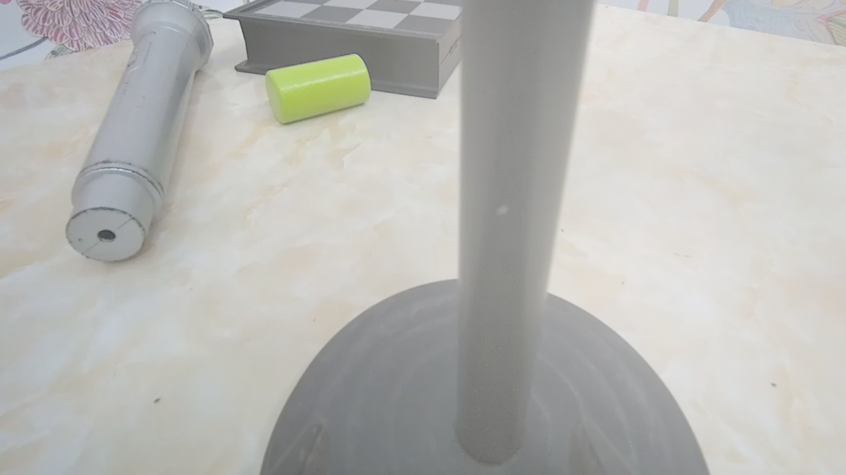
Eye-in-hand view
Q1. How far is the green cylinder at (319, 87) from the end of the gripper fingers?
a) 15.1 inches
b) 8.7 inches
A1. b)

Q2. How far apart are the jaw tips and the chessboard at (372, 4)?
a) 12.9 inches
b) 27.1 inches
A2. a)

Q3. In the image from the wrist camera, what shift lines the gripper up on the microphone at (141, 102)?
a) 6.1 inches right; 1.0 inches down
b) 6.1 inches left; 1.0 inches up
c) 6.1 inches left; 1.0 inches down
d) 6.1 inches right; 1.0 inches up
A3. b)

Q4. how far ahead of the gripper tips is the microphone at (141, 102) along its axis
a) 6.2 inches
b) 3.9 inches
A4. a)

